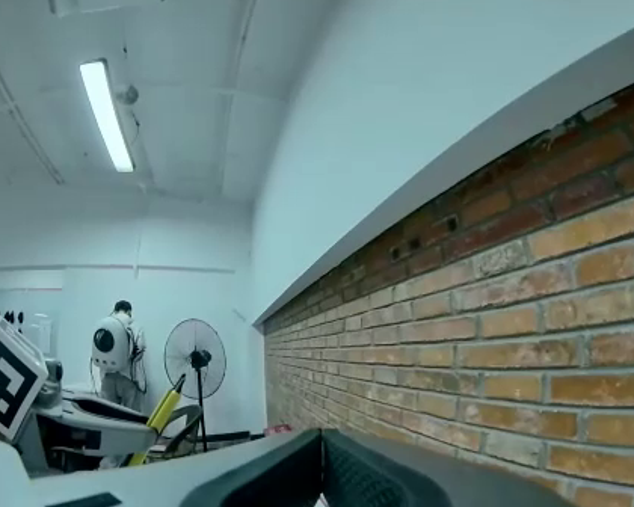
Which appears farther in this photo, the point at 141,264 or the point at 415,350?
the point at 141,264

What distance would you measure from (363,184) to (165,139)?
2.550 meters

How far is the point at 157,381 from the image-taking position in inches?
78.58

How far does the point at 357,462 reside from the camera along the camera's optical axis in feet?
0.207

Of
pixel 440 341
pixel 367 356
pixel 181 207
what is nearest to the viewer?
pixel 440 341

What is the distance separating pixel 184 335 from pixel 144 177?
6.664 ft

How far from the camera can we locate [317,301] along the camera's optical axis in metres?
1.115

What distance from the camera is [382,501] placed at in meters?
0.046

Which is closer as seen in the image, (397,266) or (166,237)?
(397,266)

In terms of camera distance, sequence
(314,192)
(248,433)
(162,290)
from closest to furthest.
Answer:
(314,192) → (248,433) → (162,290)

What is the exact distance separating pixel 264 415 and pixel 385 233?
8.336 feet

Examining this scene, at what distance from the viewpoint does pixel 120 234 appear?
2483mm

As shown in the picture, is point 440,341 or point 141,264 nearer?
point 440,341

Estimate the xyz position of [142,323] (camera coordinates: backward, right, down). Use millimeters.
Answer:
(-2195, -2033, 702)

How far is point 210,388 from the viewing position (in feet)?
5.986

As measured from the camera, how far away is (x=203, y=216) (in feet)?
9.615

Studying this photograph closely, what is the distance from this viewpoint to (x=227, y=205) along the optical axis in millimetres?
3100

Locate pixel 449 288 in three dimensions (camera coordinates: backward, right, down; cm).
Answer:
(-44.7, 28.7, 6.7)

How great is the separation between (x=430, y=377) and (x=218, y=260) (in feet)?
9.154

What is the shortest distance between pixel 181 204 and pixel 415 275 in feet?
10.533

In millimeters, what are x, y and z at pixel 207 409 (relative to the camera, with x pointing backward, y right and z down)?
(-2030, -1280, 1689)

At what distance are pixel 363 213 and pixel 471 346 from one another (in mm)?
385

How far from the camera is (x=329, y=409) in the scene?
828 millimetres
